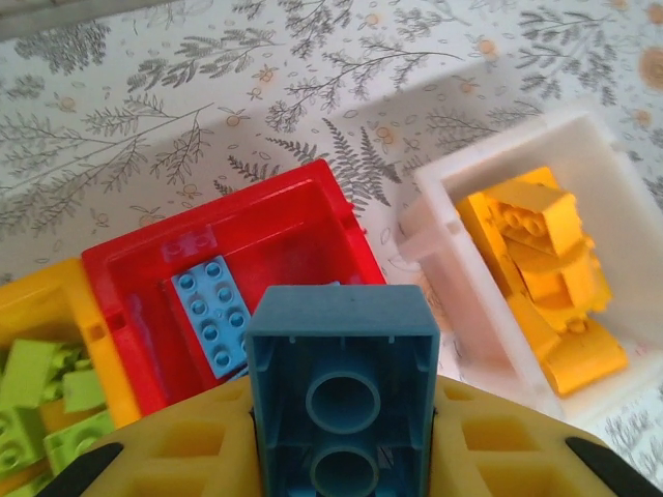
Compare the white bin seen at (570, 140) with the blue lego seen at (342, 356): which one is closer to the camera? -> The blue lego.
How far off is the green brick seen at (22, 429) from whoever took this picture in mm? A rough figure will do. -> 204 millimeters.
What gripper opening do I need for the blue brick seen at (208, 292) in mm? A rough figure will do. -> 31 millimeters.
